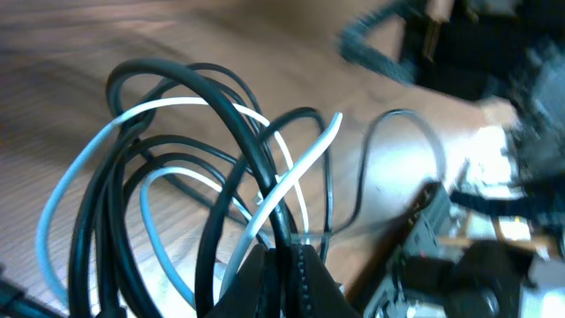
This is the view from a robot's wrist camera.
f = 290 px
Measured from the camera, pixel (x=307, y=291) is 6.5 centimetres away.
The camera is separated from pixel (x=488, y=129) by 76.4 centimetres.
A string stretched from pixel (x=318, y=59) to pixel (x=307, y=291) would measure 38.1 centimetres.
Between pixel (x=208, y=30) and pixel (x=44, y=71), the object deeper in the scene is pixel (x=208, y=30).
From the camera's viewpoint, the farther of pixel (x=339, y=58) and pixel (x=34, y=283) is pixel (x=339, y=58).
